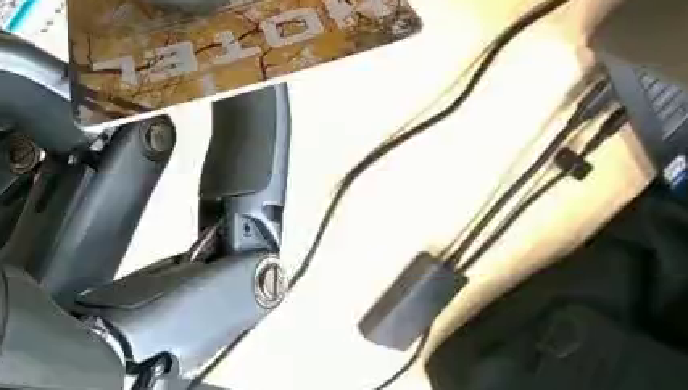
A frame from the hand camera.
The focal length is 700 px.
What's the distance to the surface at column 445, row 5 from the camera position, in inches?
13.6in
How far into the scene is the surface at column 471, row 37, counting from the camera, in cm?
37.5cm
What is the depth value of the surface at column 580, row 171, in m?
0.499m
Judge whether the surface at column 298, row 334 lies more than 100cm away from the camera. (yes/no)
no
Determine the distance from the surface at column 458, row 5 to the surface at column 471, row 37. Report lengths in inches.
1.1in
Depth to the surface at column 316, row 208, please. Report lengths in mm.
387mm
